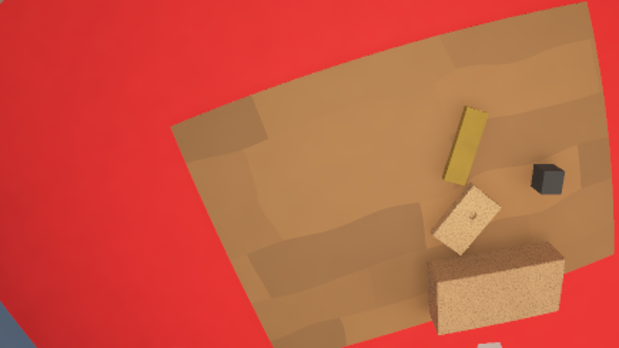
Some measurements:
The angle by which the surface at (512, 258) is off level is 90 degrees.
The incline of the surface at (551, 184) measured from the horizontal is 1 degree.
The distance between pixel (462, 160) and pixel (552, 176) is 9.2 centimeters.
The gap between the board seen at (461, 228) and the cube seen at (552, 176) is 4.0 centimeters.
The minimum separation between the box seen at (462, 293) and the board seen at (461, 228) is 0.6 centimeters.
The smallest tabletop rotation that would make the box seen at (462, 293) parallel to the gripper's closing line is 7 degrees.
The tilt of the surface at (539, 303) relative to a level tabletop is 0 degrees.
